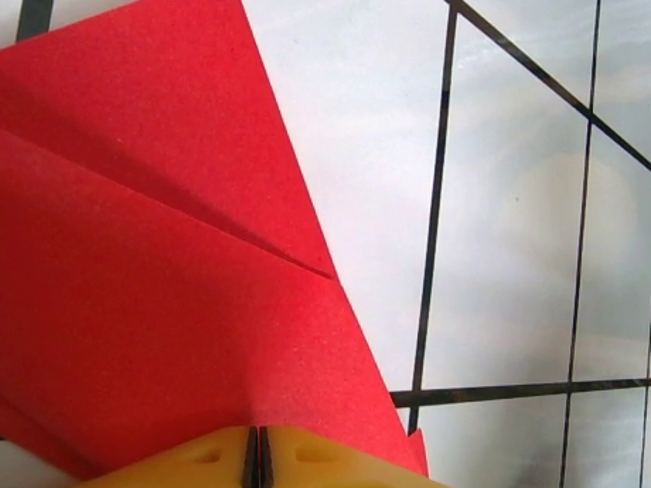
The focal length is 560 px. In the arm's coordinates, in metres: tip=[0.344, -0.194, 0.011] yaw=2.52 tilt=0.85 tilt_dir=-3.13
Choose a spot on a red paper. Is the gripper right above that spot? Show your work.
Red paper: at (75, 244)
Where the gripper would land: (238, 442)
Error right in the image: about -0.032 m
Error up in the image: about 0.035 m
Image right, in the arm's axes = (cos(yaw), sin(yaw)) = (cos(2.52), sin(2.52)) = (-0.813, 0.582)
Image up, in the arm's axes = (-sin(yaw), cos(yaw)) = (-0.582, -0.813)
Move = error right * image right + error up * image up = -0.032 * (-0.813, 0.582) + 0.035 * (-0.582, -0.813) = (0.006, -0.047) m
Goal = tip + move = (0.344, -0.194) + (0.006, -0.047) = (0.350, -0.241) m
Length of the move = sqrt(0.006^2 + (-0.047)^2) = 0.047 m
Lined up (within 0.02 m)? 0.047 >= 0.02, so no
